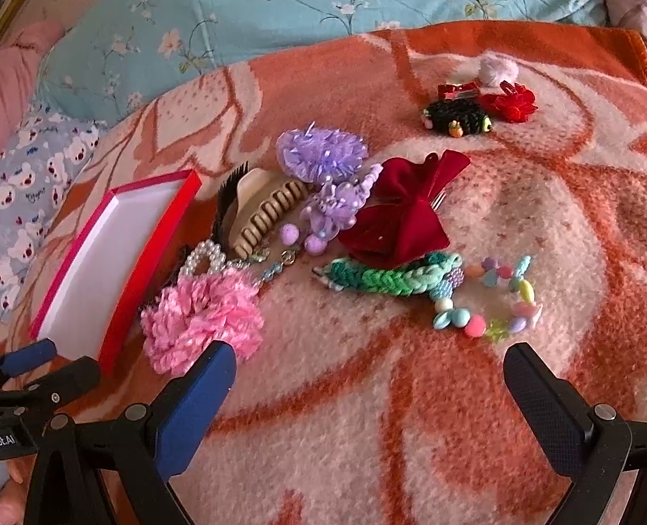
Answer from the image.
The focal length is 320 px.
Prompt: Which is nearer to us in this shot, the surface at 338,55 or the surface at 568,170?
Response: The surface at 568,170

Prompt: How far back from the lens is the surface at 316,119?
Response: 39.0 cm

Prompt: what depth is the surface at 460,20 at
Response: 42.1 cm

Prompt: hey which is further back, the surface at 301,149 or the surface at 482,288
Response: The surface at 301,149

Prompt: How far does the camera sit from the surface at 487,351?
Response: 14.2 cm

